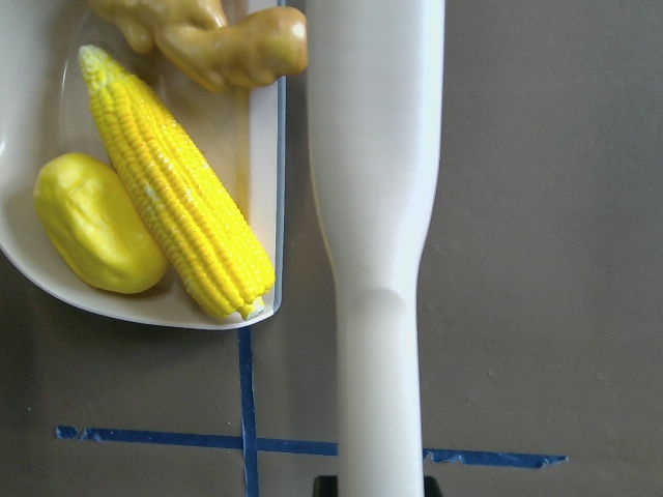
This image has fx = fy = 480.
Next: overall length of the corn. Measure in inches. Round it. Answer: close to 8 in
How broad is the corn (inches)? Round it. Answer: That'd be about 2 in.
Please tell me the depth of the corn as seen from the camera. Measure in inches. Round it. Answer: Roughly 11 in from the viewpoint.
